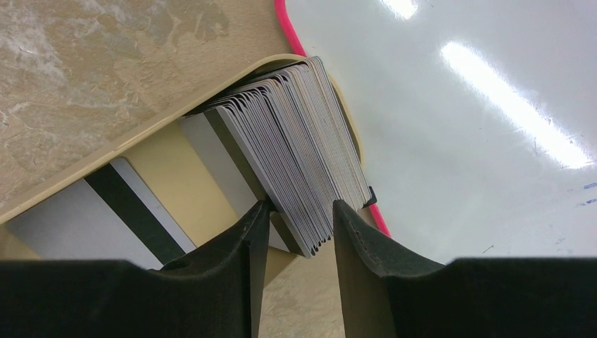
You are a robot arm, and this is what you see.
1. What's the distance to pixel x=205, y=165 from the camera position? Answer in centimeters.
16.9 centimeters
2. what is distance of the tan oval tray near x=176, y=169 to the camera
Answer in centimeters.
16.5 centimeters
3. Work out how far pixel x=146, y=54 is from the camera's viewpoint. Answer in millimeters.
152 millimeters
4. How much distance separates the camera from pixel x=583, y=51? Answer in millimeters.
164 millimeters
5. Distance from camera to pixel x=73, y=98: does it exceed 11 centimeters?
Yes
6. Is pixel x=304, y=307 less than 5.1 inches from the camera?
No
